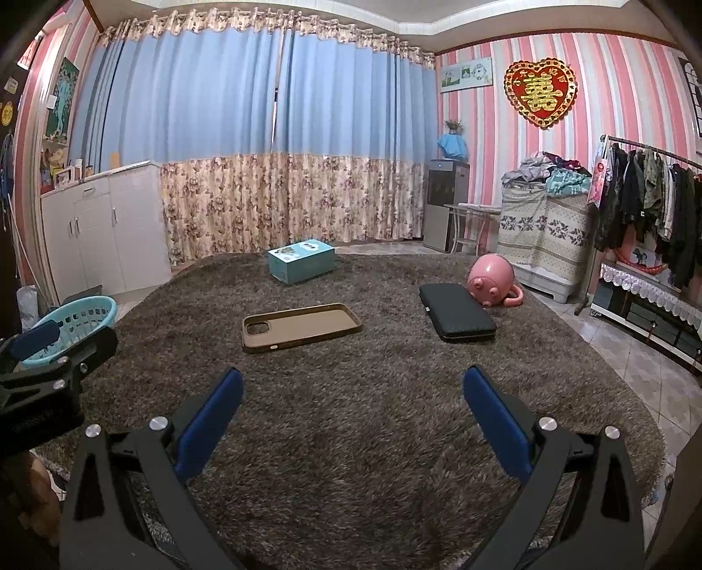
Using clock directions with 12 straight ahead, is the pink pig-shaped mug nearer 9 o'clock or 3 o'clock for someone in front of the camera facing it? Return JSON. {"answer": "9 o'clock"}
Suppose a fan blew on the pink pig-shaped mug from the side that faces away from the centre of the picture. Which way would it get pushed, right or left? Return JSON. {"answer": "left"}
